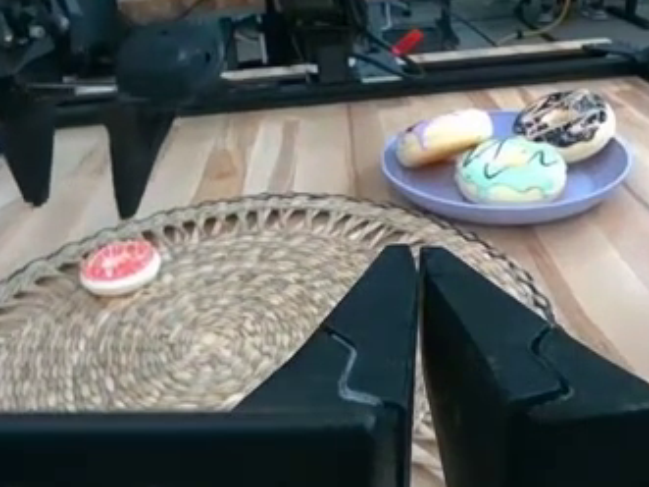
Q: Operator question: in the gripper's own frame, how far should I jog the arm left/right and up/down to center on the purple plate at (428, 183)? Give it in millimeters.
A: Right: 37 millimeters, then down: 130 millimeters.
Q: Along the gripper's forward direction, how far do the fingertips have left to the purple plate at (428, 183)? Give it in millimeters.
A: 383 millimeters.
